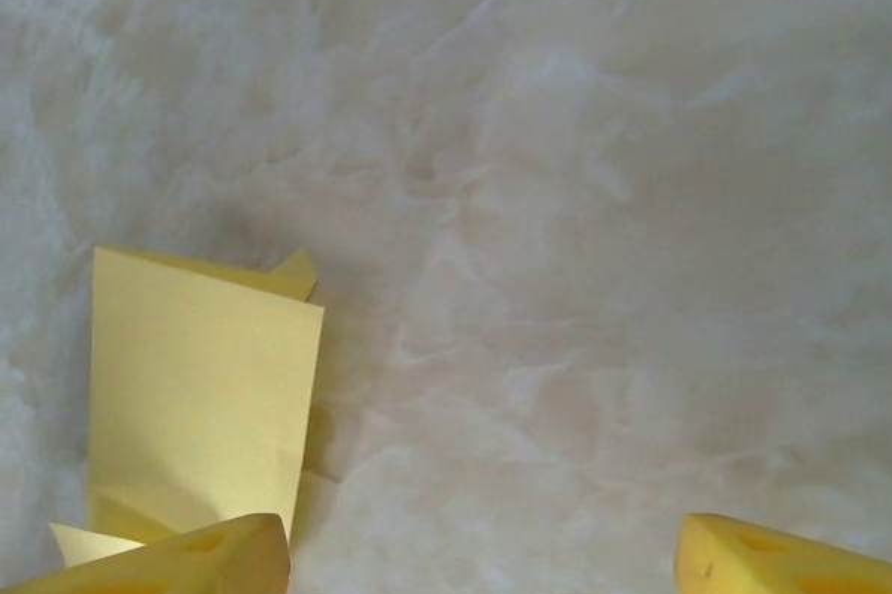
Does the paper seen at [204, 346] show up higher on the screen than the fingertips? Yes.
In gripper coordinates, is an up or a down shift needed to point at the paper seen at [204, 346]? Down.
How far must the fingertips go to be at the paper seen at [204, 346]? 15.2 centimetres.
